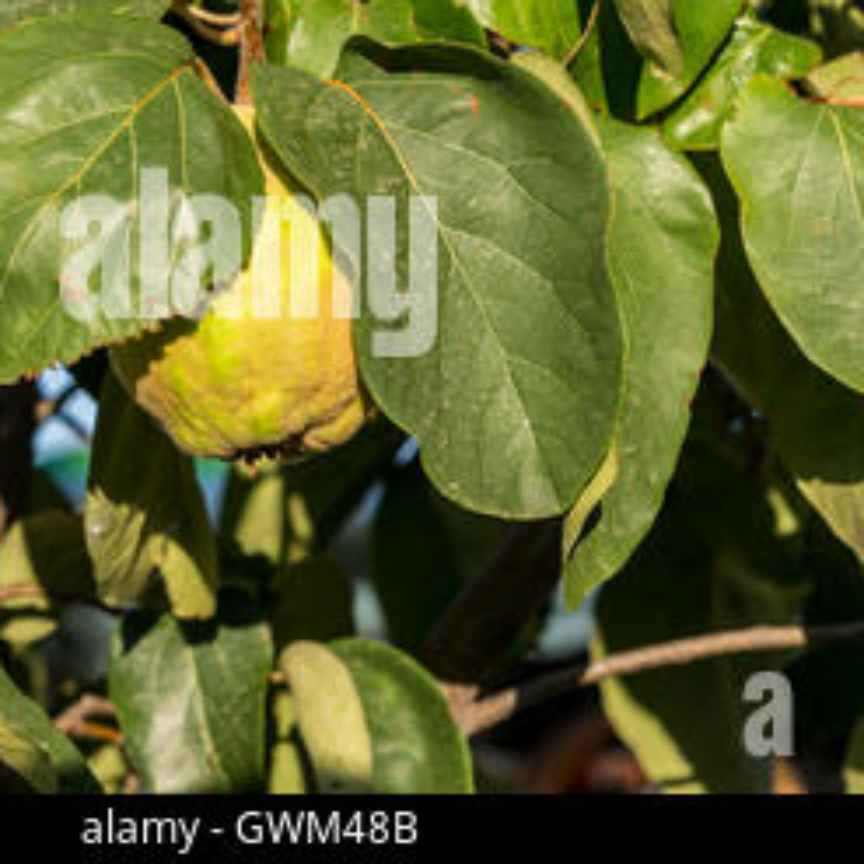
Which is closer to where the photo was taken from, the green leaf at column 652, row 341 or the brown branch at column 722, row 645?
The green leaf

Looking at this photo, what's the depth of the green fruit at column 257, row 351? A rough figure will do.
24 inches

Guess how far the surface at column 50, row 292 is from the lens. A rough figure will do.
24 inches

